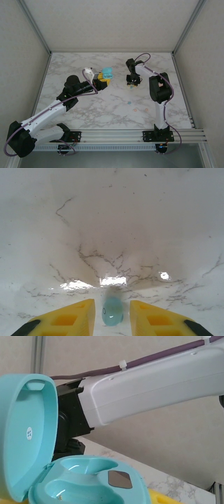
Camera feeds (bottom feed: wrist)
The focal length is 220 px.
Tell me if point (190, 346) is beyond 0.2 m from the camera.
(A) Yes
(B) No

A

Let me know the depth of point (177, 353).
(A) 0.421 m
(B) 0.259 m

B

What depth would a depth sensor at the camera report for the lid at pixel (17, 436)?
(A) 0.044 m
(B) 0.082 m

B

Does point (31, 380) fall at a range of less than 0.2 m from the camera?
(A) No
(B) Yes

B

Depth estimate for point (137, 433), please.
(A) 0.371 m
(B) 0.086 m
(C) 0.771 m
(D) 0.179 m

C

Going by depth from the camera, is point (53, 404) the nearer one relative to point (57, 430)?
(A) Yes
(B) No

A

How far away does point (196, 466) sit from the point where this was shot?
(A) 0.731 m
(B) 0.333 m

A

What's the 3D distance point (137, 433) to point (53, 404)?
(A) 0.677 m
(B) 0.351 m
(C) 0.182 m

A

